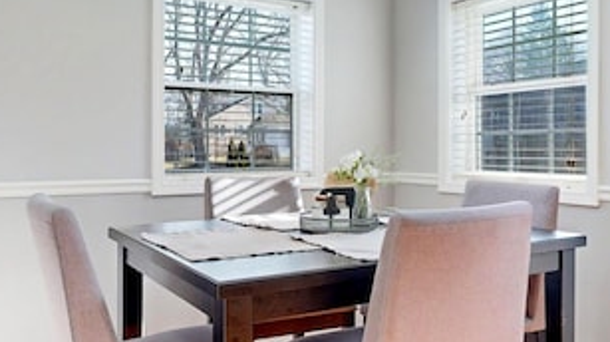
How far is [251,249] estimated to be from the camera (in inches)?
68.2

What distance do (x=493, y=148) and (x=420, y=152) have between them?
49cm

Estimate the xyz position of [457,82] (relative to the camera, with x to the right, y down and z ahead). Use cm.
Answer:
(87, -51, 339)

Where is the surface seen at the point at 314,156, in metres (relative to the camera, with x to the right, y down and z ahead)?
(0.06, -0.09, 3.52)

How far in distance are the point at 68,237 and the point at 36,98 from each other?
5.15 ft

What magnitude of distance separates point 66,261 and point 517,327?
3.65ft

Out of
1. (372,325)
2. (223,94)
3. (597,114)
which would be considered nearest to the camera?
(372,325)

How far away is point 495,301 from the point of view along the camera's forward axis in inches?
57.9

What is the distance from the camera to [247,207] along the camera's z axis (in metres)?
2.70

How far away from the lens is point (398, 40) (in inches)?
147

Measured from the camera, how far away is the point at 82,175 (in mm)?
2837

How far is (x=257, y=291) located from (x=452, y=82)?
7.70 ft

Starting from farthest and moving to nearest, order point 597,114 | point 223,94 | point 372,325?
point 223,94, point 597,114, point 372,325

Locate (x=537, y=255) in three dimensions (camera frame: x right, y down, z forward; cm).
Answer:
(71, 26, 183)

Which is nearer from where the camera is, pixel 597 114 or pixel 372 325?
pixel 372 325

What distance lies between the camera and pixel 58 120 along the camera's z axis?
276cm

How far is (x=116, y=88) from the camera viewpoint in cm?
289

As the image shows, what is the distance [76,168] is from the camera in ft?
9.26

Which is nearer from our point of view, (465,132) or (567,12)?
(567,12)

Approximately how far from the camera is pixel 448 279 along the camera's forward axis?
137cm

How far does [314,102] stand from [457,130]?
0.84m

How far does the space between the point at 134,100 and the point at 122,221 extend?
589mm
